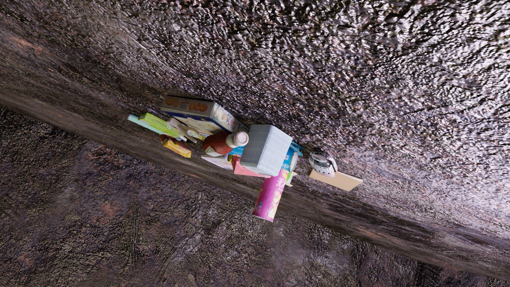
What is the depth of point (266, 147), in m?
0.896
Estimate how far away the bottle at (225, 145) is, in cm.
92.0
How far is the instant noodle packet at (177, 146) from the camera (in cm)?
149.6
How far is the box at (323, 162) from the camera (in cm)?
101.0
